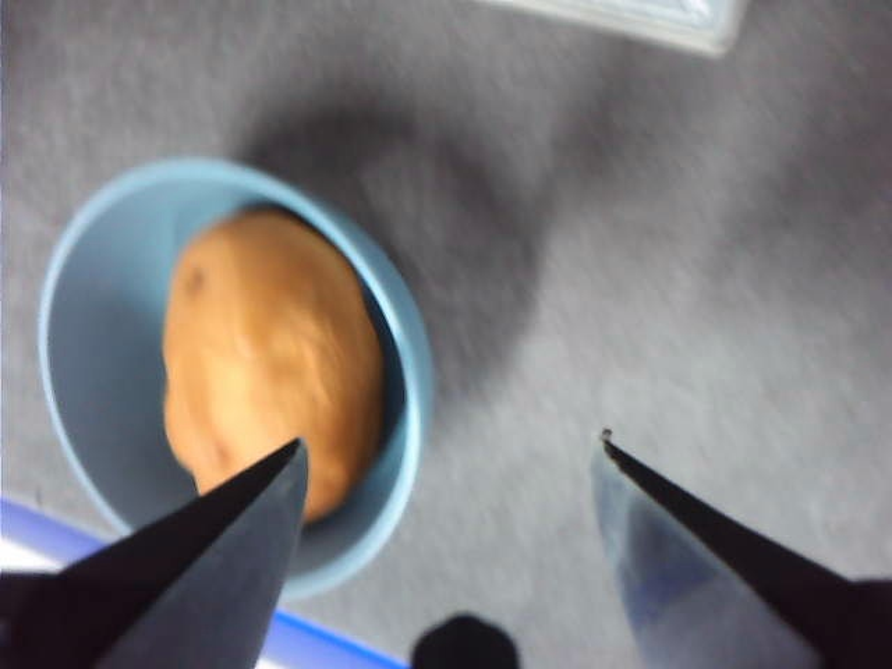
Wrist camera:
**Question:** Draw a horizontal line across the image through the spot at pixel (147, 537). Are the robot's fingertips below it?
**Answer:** Nope

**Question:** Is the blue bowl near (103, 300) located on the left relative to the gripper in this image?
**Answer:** Yep

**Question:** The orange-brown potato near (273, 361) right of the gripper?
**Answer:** Nope

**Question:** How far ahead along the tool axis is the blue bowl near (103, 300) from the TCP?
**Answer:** 74 mm

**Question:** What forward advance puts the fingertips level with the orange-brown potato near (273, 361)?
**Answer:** 38 mm

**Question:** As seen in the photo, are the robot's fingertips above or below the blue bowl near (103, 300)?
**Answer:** Below

